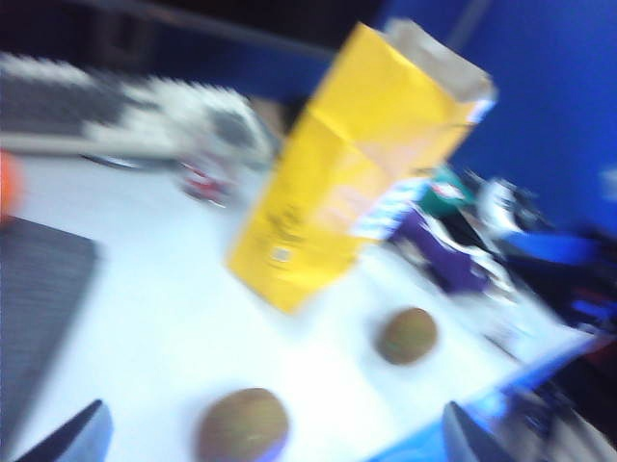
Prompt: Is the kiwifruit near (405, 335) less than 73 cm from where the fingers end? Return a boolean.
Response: True

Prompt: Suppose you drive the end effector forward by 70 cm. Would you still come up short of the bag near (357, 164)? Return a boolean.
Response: False

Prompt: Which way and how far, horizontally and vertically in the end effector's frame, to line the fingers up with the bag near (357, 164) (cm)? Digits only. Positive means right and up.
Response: (3.9, -4.4)

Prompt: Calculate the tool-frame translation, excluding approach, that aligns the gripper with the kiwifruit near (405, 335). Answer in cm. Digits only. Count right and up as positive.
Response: (9.8, -23.3)

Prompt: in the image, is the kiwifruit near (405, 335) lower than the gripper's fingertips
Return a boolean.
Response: False

